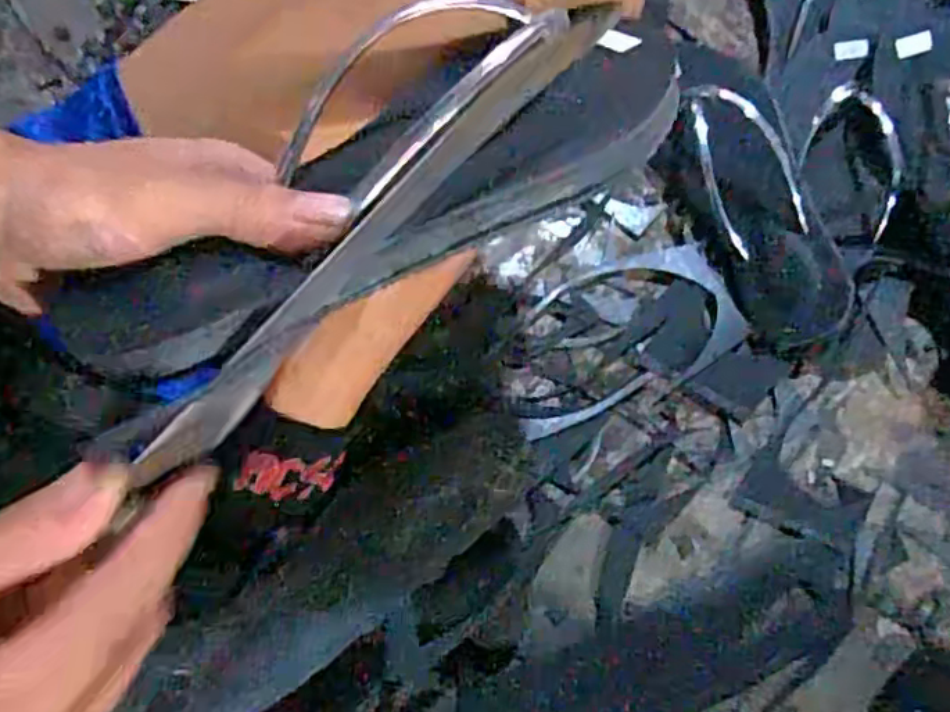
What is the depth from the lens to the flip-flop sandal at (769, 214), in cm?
59.5
